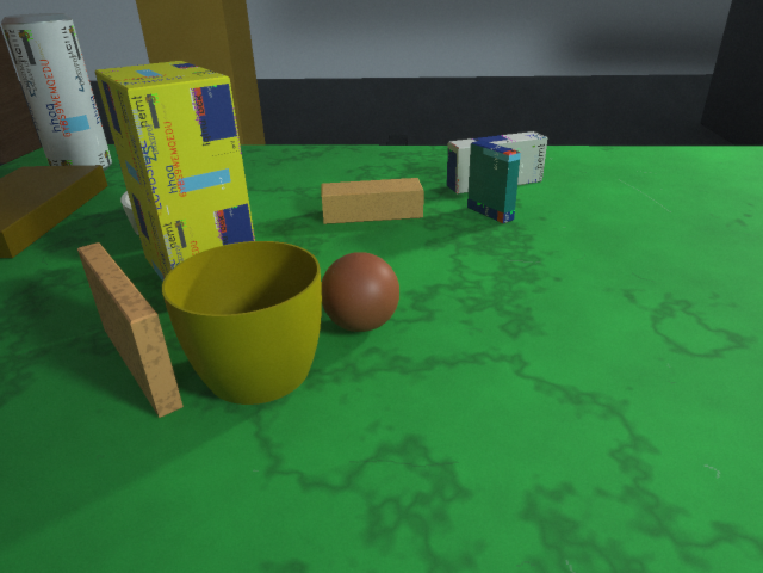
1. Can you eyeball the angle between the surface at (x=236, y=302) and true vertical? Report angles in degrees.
11°
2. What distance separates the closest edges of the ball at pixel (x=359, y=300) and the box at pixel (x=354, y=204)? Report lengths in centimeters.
11 cm
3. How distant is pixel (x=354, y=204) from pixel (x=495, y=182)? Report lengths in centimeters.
10 cm
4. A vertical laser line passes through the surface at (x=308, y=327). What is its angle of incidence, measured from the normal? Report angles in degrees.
84°
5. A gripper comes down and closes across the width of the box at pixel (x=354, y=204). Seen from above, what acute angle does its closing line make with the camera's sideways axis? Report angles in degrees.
85°
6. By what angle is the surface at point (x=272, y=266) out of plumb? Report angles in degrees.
3°
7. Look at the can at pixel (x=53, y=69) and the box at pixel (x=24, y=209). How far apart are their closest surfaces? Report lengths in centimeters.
2 cm
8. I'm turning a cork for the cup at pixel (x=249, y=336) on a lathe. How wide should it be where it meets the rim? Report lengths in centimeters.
6 cm
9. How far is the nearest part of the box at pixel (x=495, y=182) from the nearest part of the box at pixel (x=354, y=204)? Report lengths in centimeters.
4 cm
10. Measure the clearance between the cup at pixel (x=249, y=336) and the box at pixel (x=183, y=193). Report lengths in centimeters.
5 cm
